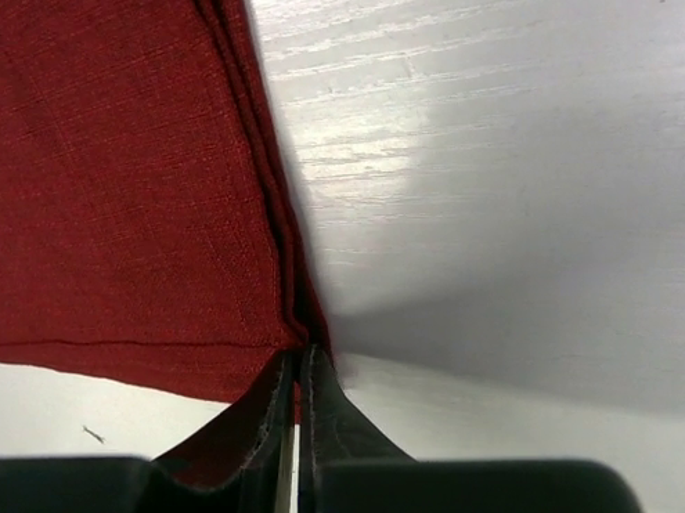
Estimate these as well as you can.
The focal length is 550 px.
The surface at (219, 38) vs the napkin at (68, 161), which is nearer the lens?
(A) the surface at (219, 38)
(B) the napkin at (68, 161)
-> (A) the surface at (219, 38)
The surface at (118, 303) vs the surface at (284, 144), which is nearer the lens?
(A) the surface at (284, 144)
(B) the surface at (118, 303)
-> (A) the surface at (284, 144)
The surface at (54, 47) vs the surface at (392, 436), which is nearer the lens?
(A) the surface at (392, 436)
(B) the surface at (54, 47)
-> (B) the surface at (54, 47)
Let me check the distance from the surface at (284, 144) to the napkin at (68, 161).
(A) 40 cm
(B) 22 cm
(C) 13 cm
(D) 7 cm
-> (D) 7 cm
